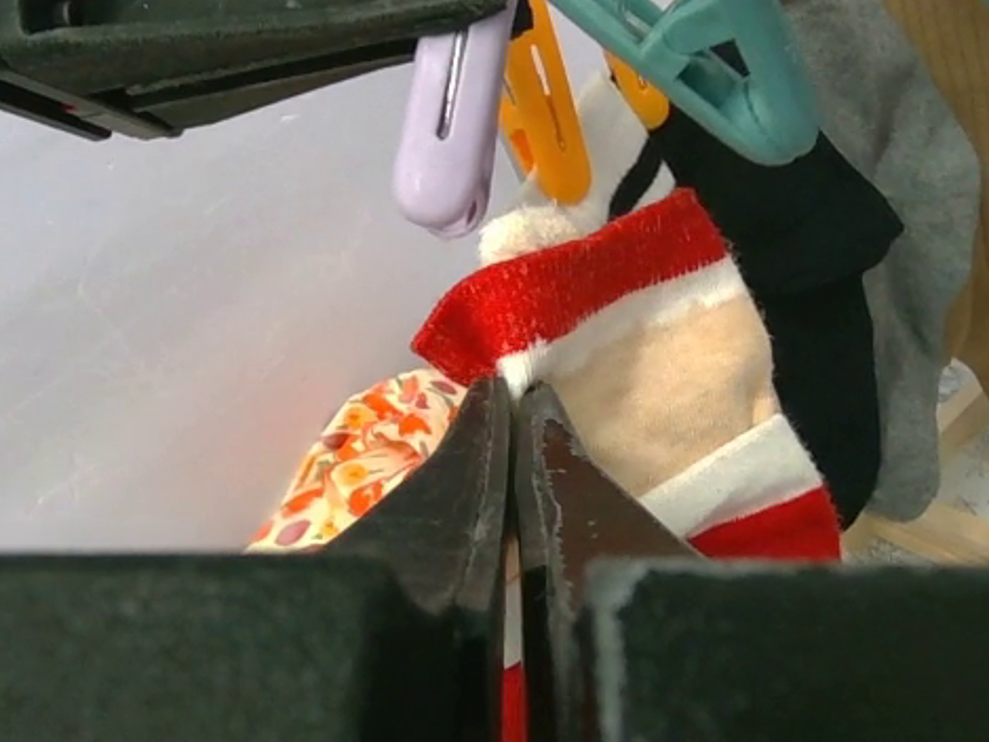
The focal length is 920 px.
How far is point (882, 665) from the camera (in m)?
0.03
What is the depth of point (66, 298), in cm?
63.1
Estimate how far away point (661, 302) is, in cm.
16.1
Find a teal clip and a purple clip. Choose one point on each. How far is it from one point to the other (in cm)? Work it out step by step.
Teal clip: at (751, 108), depth ≈ 14.5 cm
Purple clip: at (448, 129), depth ≈ 16.3 cm
Offset in the image plane ≈ 5.0 cm
Depth offset = 16.3 - 14.5 = 1.8 cm
Distance = sqrt(offset in the image plane^2 + depth offset^2) = sqrt(5.0^2 + 1.8^2) = 5.3 cm
